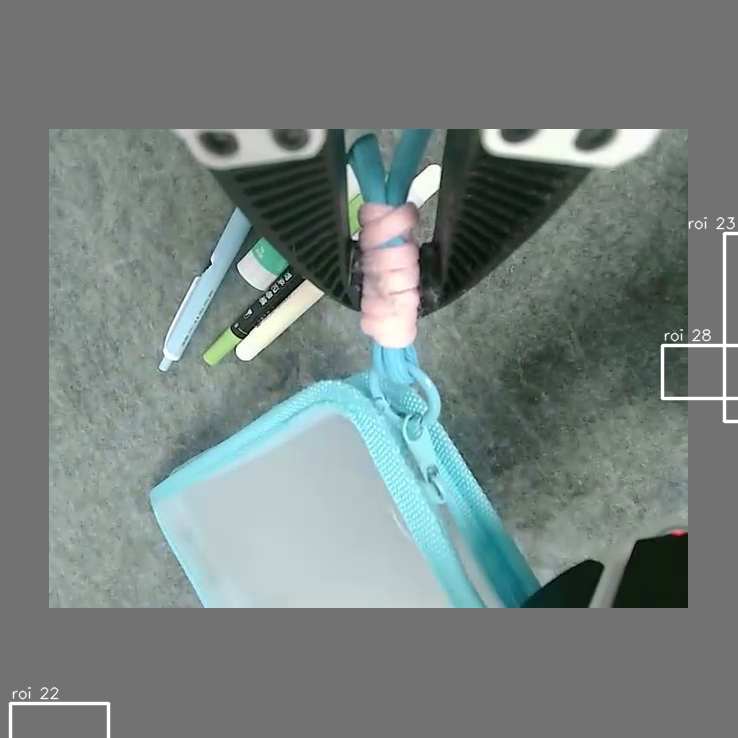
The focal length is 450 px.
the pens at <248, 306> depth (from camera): 25.2cm
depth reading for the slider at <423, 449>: 14.5cm
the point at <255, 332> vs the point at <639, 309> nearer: The point at <639, 309>
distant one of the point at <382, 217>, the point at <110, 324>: The point at <110, 324>
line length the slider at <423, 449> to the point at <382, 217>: 7.3cm
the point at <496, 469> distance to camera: 23.7cm
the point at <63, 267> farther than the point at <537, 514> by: 3.7cm
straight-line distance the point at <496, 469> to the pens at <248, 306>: 16.1cm
